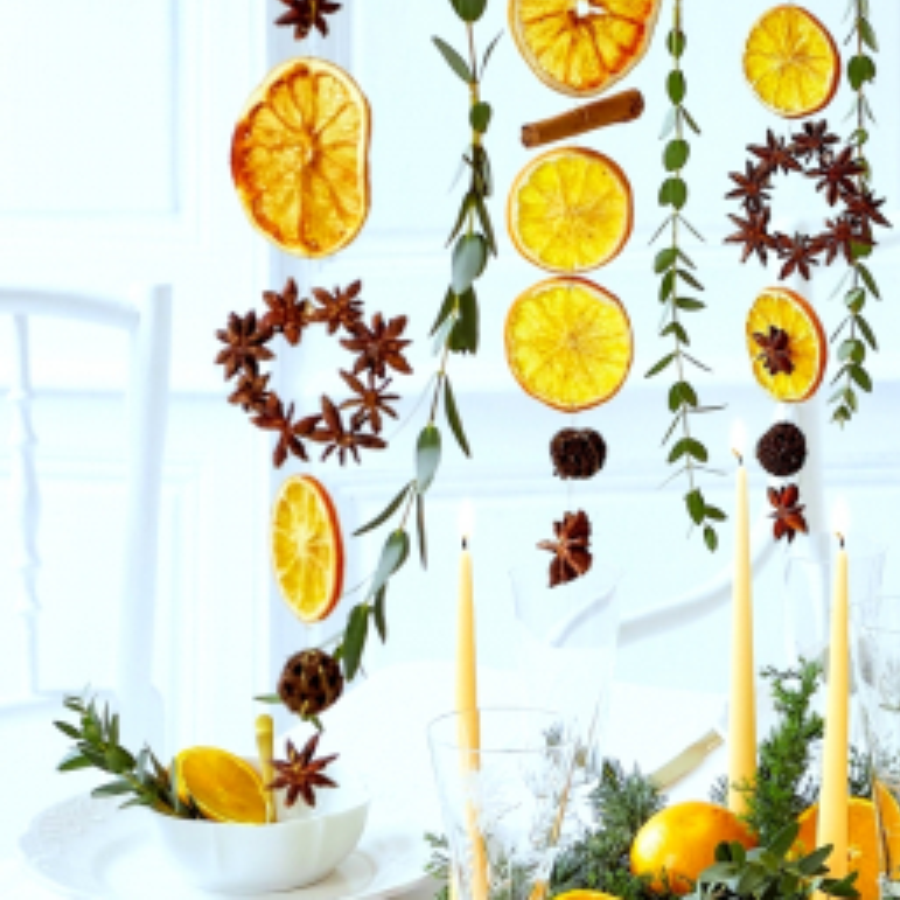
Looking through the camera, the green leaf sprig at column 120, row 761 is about 1.58 m away.
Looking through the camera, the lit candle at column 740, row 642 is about 1.54 m away.
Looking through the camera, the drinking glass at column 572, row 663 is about 1.46 m away.
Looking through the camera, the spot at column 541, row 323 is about 1.18 m away.
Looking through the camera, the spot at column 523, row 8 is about 1.12 m away.
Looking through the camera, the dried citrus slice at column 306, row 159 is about 1.08 m away.
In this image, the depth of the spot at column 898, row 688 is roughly 1.42 m.
